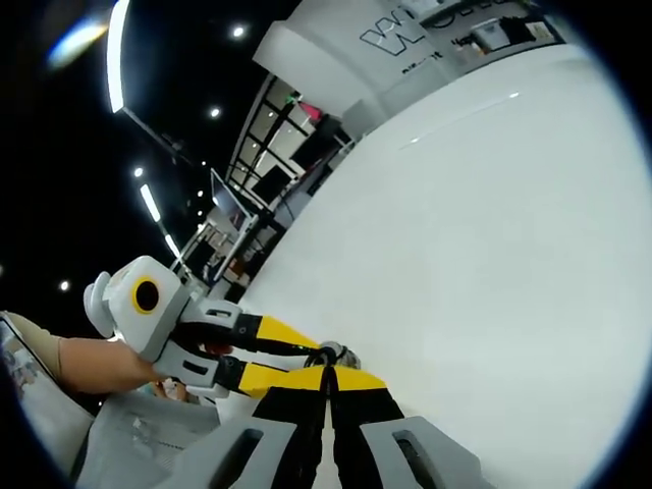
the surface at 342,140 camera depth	208 centimetres
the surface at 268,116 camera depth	291 centimetres
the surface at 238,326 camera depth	15 centimetres
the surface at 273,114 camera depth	285 centimetres
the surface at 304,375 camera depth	8 centimetres
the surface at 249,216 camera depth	66 centimetres
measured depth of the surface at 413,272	16 centimetres
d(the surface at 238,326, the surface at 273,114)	370 centimetres
